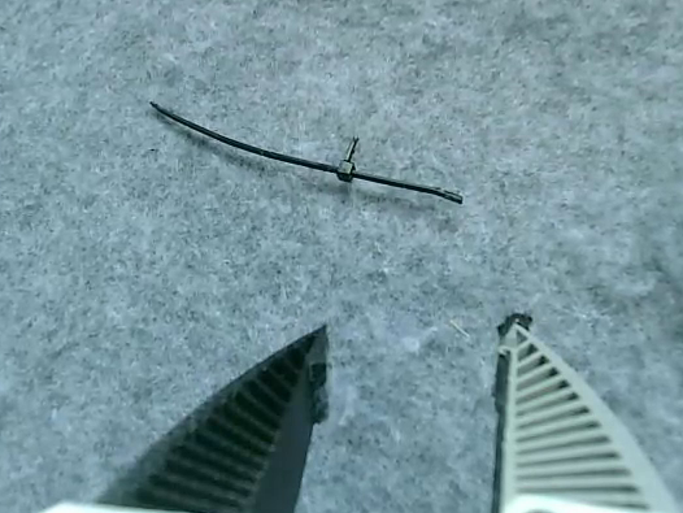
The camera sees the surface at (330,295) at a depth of 6 inches.
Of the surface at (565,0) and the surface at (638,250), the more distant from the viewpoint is the surface at (565,0).
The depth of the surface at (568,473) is 3 inches.
